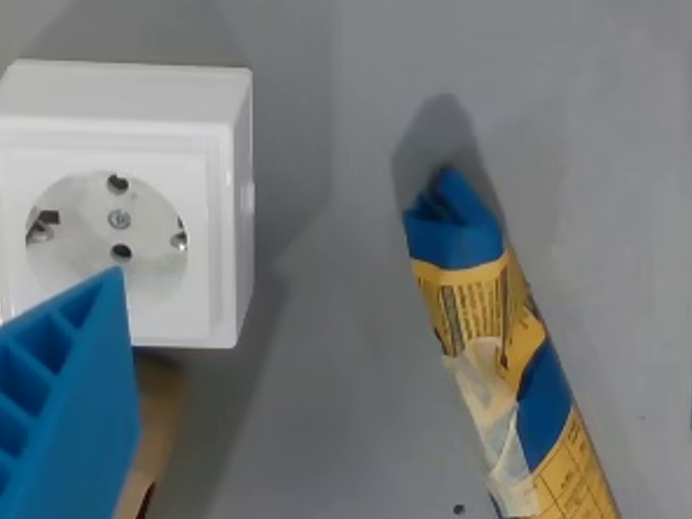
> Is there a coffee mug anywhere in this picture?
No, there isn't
> Compute the depth of the surface at x=436, y=178 in camera coordinates. Answer in cm. Digits only.
38.7
> i need the depth for the spot located at x=637, y=141
Answer in cm. Digits only.
38.4
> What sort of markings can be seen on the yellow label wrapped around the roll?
Dark printed text and lines
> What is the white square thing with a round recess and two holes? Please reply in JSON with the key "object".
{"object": "power socket"}
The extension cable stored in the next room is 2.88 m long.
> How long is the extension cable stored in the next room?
2.88 m
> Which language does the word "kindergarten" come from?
German
